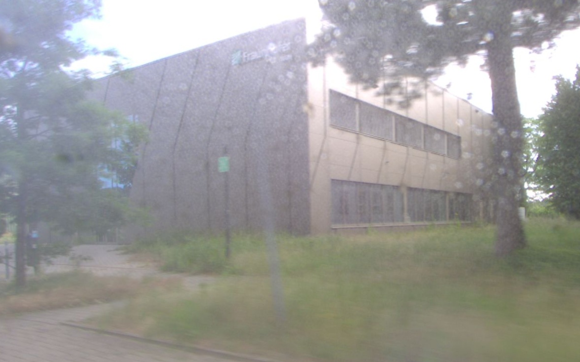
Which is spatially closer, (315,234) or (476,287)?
(476,287)

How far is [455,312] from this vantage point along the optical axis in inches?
210

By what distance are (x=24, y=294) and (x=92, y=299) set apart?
5.55 ft

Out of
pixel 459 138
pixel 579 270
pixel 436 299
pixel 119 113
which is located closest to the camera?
pixel 436 299

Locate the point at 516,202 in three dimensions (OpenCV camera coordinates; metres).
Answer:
(5.36, 0.45, 10.88)

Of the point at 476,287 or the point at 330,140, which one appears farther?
the point at 330,140

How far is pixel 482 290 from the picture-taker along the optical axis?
7188mm

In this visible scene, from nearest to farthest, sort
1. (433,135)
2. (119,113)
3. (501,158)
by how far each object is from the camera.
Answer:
(119,113), (501,158), (433,135)

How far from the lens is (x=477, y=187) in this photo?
37701 millimetres

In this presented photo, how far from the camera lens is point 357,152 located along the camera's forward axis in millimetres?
24522

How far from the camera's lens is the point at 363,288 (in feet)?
25.6

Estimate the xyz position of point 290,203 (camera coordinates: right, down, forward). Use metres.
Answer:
(0.09, 0.97, 22.27)

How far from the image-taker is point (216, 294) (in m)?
6.66

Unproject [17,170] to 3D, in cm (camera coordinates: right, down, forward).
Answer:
(-447, -13, 893)

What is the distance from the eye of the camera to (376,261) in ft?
47.1

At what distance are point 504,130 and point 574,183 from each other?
35194 millimetres

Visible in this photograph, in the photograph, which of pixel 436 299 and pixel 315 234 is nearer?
pixel 436 299

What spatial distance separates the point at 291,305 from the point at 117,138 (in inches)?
271

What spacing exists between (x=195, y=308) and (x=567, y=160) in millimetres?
45421

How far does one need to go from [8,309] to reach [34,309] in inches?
14.3

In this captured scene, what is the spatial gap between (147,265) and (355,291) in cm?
1170

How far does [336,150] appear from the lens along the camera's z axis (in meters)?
23.1

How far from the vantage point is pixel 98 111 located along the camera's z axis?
11.0 meters
